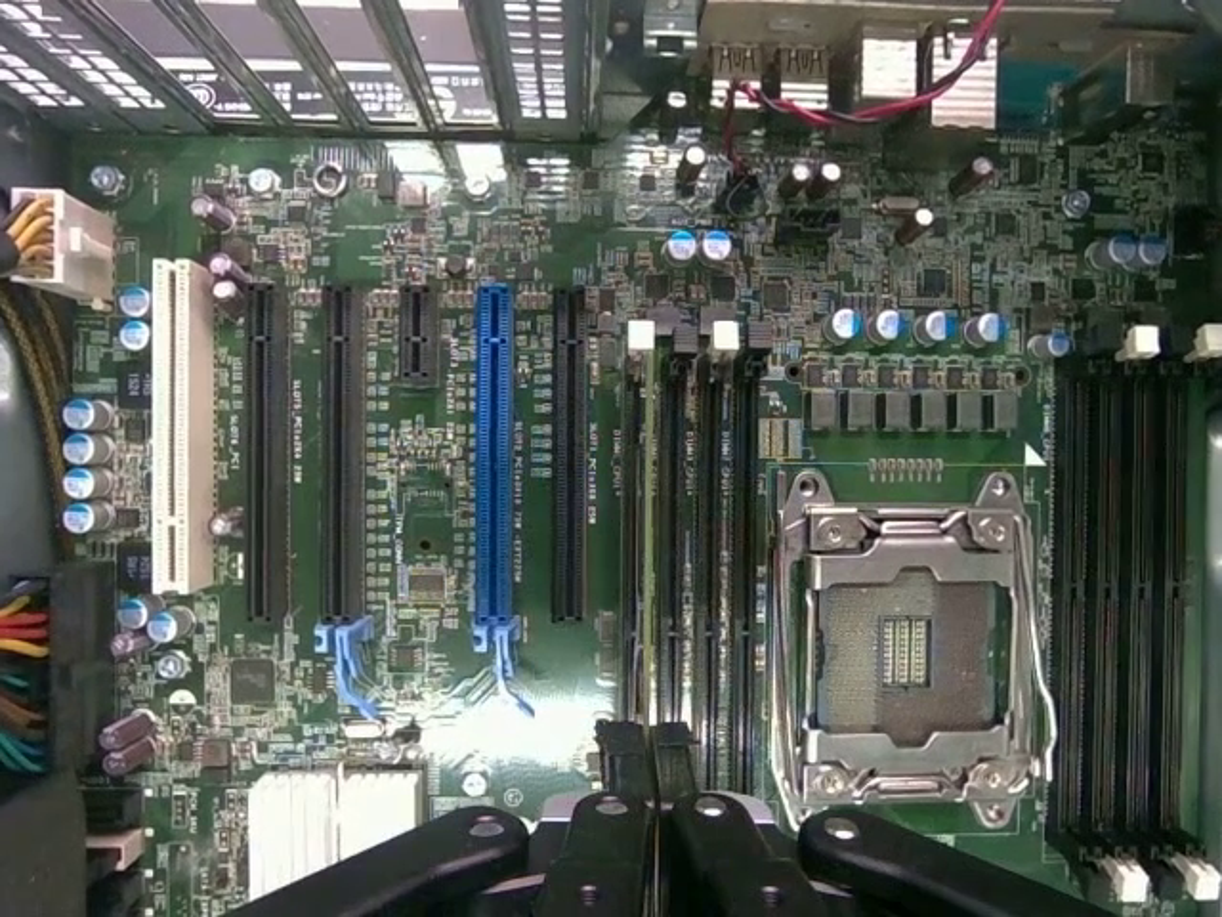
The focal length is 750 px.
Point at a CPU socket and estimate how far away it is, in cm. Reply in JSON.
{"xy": [905, 660], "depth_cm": 21.3}
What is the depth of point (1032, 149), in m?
0.216
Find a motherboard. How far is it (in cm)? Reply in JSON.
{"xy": [531, 444], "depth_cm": 21.0}
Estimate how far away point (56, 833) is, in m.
0.173
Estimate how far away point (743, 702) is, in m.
0.212
